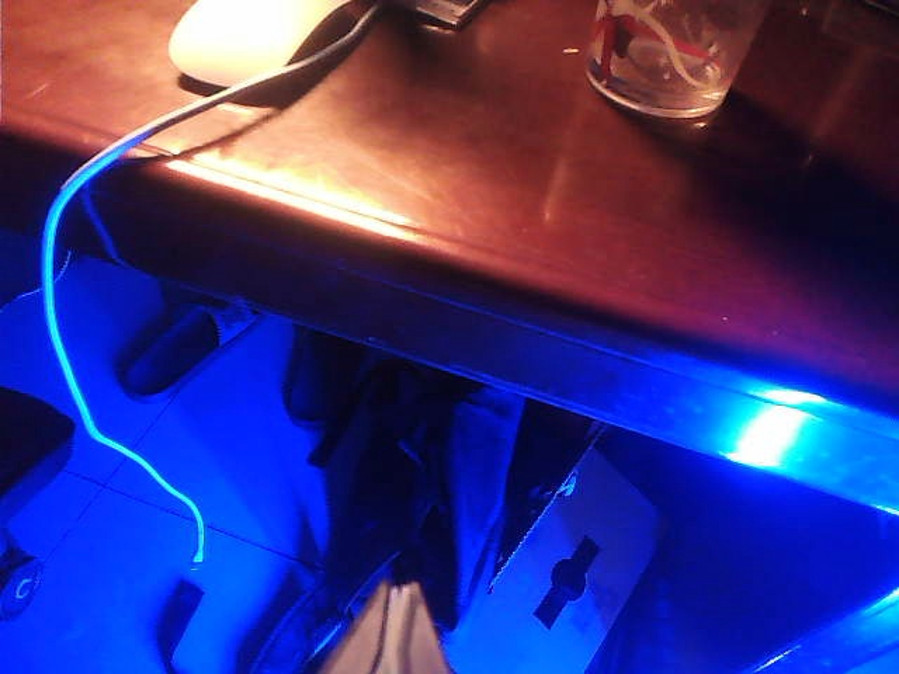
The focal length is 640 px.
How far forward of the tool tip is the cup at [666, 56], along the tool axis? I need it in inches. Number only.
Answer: 10.1
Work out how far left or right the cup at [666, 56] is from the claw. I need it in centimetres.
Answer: 10.1 right
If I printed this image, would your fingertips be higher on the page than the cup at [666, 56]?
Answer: no
